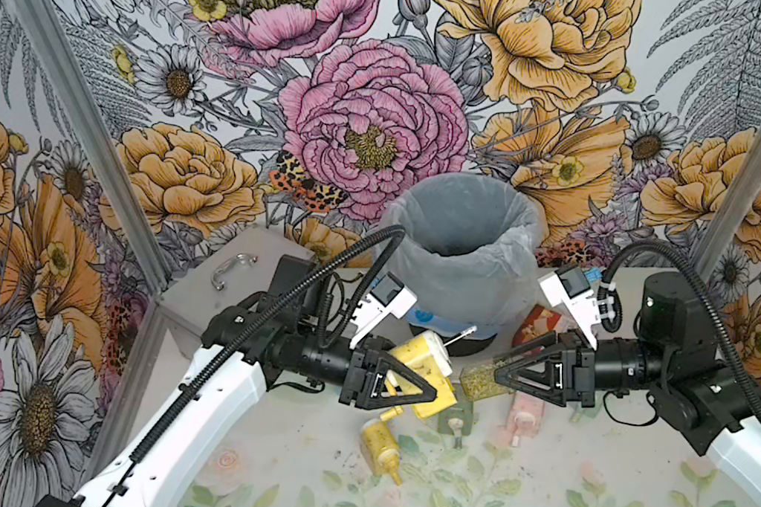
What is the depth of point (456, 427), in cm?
94.3
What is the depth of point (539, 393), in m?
0.60
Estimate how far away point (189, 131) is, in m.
1.01
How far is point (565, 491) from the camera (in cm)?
92.6
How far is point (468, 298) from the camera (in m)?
0.95
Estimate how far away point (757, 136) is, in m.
1.02
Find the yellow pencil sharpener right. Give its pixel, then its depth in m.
(381, 449), 0.883 m
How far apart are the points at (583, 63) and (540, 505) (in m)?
0.72
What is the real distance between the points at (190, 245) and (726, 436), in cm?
108.0
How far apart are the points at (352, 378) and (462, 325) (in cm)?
41.4
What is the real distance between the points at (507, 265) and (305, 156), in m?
0.45
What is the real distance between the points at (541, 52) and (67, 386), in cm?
95.4
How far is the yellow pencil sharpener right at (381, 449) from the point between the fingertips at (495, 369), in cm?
31.3
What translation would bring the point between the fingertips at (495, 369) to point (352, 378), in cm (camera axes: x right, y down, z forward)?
-15.9, 0.7, -3.6
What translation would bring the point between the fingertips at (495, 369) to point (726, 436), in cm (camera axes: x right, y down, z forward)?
18.7, 4.9, -13.6
